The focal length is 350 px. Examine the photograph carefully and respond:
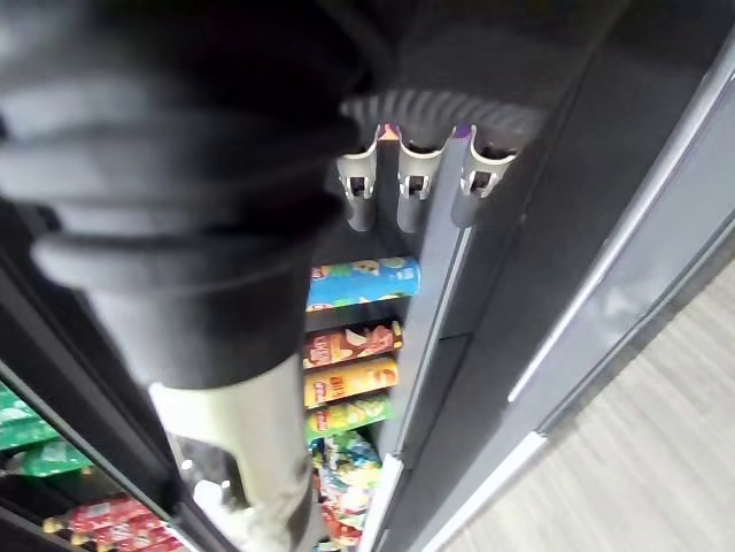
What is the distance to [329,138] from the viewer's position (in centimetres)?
3.9

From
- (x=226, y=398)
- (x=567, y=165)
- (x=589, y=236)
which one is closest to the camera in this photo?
(x=226, y=398)

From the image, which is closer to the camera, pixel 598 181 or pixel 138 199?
pixel 138 199

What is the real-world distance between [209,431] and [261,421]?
0.033ft

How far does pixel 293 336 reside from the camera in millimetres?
65

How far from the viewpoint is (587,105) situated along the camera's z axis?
11.0 cm

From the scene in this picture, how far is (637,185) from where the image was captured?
0.121 meters

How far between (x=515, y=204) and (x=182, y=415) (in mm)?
106

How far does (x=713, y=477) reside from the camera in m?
0.123

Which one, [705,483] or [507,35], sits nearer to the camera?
[507,35]

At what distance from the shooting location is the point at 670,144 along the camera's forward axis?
0.111 metres

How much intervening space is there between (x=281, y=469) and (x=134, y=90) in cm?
7.6

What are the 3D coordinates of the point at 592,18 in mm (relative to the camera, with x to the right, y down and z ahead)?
(25, -29, 36)

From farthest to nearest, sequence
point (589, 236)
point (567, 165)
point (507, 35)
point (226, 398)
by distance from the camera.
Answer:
point (589, 236) → point (567, 165) → point (226, 398) → point (507, 35)

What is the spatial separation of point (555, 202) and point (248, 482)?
111 millimetres

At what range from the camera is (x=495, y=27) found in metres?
0.034

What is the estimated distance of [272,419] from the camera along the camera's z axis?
72 millimetres

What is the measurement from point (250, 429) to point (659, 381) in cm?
16.6

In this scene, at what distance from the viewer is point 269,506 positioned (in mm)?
80

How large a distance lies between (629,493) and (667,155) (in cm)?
13.9

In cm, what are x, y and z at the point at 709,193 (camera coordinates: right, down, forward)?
(10.9, -3.0, 10.6)

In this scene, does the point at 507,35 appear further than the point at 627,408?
No

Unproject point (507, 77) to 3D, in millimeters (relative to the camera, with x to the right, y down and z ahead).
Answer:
(17, -25, 40)
